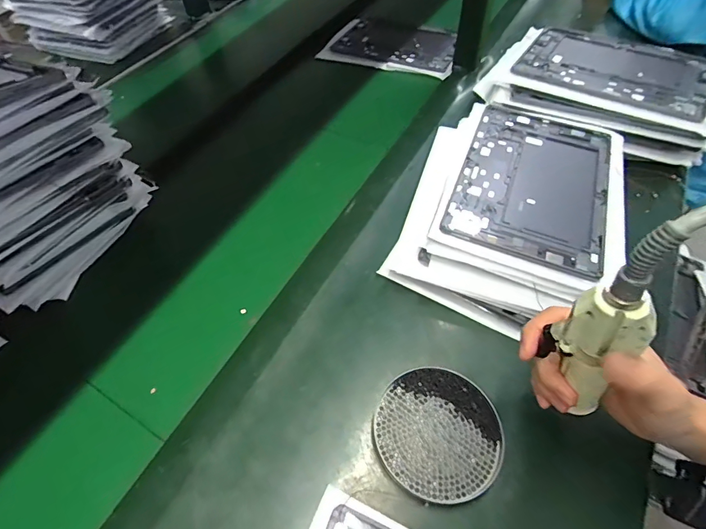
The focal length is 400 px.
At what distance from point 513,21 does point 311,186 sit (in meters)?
0.601

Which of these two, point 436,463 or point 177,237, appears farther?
point 177,237

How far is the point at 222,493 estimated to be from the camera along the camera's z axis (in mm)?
359

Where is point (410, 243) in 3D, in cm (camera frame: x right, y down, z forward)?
(6.5, -2.6, 47.6)

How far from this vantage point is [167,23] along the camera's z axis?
90.6 cm

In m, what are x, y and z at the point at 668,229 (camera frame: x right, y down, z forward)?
(0.155, -0.018, 0.208)

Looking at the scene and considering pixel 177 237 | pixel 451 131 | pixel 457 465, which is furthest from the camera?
pixel 177 237

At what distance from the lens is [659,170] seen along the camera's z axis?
1.814 feet

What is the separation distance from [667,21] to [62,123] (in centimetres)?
96.2

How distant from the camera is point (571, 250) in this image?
442 mm

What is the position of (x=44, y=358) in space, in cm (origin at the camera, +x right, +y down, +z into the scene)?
(-48.5, 14.6, 60.2)

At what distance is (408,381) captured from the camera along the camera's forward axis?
16.12 inches

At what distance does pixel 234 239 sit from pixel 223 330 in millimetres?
130

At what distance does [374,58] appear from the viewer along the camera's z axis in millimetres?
792

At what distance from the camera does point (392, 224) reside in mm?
517

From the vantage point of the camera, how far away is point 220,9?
0.962 metres

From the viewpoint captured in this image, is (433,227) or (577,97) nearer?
(433,227)

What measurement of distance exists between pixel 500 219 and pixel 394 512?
31.3cm

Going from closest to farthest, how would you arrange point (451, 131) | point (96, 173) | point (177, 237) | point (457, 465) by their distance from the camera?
1. point (457, 465)
2. point (96, 173)
3. point (451, 131)
4. point (177, 237)

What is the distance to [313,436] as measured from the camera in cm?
39.0

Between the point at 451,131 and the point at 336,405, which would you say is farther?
the point at 451,131

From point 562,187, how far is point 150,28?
0.936 metres

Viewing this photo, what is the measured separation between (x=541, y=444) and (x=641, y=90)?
500 millimetres
